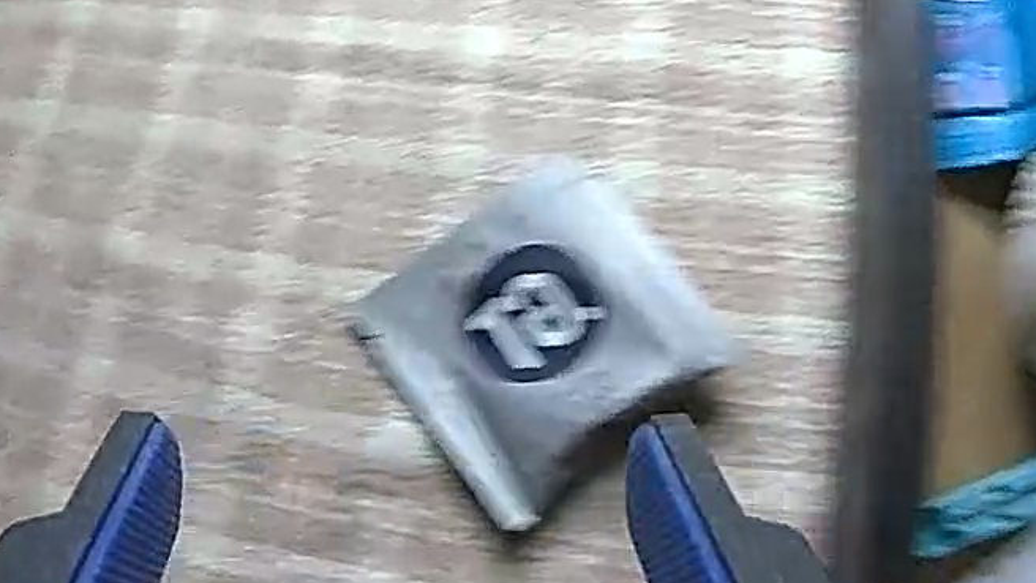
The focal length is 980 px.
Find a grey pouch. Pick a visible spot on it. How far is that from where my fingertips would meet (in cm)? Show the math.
Where the fingertips would meet: at (405, 449), depth: about 12.9 cm
Grey pouch: at (542, 321), depth: about 23.1 cm
Forward = object depth - fingertip depth = 23.1 - 12.9 = 10.2 cm
Right of the fingertips: about 3.4 cm
Down from the fingertips: about -0.3 cm
Total distance = sqrt(forward^2 + right^2 + down^2) = sqrt(10.2^2 + 3.4^2 + (-0.3)^2) = 10.8 cm
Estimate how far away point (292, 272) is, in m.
0.263
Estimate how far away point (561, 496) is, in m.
0.223
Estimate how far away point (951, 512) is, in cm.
18.5
